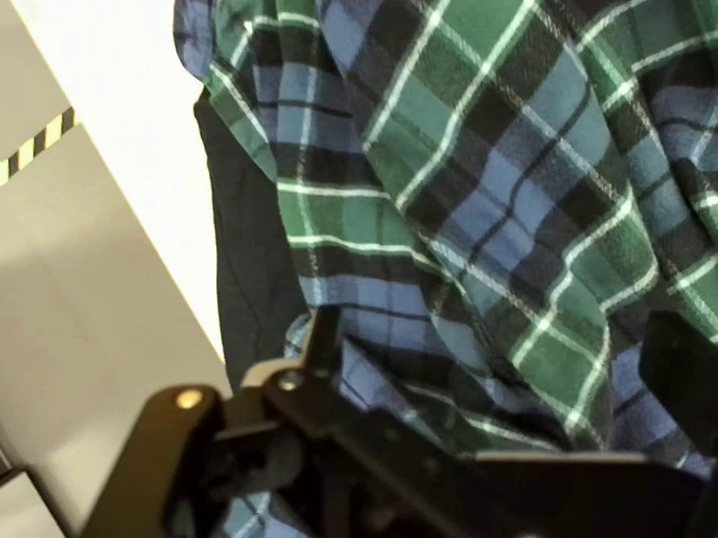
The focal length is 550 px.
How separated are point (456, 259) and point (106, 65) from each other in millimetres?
283

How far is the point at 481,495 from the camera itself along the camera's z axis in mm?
74

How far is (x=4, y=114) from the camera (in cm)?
179.3

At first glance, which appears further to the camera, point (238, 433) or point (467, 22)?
point (467, 22)

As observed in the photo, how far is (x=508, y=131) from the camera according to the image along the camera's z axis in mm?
214

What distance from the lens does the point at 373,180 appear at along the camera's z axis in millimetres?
245

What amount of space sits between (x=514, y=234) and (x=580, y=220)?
0.027 metres

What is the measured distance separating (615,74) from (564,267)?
0.277ft

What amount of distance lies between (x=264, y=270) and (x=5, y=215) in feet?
6.340

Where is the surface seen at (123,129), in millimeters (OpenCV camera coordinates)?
(-157, -93, 378)

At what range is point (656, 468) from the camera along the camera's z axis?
9.0cm

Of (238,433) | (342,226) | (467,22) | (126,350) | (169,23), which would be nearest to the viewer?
(238,433)

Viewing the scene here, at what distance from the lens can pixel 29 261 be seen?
76.14 inches

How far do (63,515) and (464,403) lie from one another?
2517 millimetres

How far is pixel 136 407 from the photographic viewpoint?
1951 millimetres

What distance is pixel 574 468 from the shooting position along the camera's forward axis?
9.0 centimetres

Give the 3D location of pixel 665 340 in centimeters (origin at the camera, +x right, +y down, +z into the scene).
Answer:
(8.3, 1.9, 14.3)

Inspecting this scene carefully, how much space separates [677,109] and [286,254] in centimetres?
22.0

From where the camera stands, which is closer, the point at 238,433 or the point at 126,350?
the point at 238,433

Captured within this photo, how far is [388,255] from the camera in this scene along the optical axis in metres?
0.242

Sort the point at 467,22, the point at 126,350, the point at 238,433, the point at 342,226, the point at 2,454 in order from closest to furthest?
1. the point at 238,433
2. the point at 467,22
3. the point at 342,226
4. the point at 126,350
5. the point at 2,454

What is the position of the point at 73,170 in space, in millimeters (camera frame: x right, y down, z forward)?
(-873, -303, 1753)

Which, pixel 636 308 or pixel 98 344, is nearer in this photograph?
pixel 636 308
